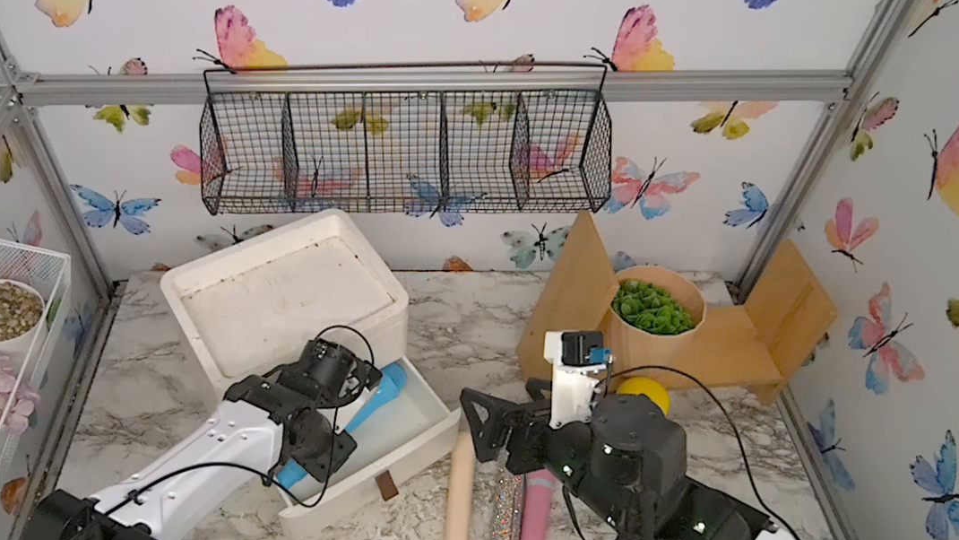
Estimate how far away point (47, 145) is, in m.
1.028
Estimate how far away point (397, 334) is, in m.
0.878
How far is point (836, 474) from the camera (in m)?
1.029
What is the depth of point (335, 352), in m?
0.717
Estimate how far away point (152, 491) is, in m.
0.504
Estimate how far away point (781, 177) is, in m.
1.093
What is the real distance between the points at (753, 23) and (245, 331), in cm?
78.2
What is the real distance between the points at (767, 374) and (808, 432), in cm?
16.1
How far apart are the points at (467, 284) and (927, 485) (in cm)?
72.4
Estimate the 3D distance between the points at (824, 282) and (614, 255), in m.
0.371
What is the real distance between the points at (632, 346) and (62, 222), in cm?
91.2
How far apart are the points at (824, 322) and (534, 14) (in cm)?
56.9
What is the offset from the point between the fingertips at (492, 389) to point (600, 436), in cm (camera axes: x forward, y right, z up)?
-19.5, 5.6, -2.6
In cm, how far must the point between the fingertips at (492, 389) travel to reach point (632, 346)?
30.5
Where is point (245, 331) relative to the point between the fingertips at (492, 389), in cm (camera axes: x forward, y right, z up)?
12.5, -29.4, 6.7
